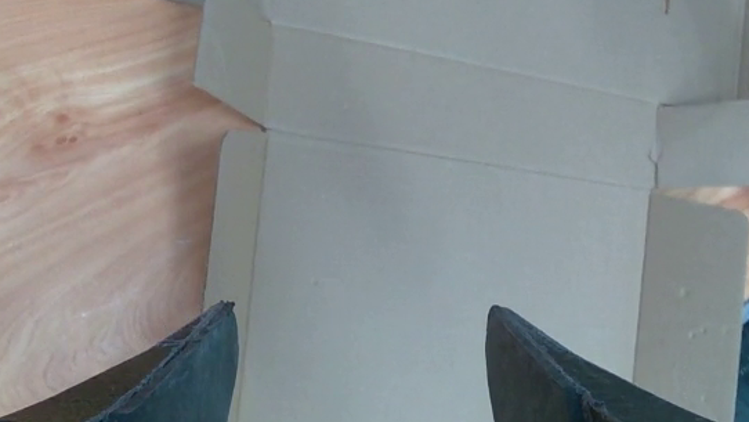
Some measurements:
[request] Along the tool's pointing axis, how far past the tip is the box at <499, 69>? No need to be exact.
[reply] 23 centimeters
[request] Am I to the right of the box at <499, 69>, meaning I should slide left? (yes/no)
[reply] No
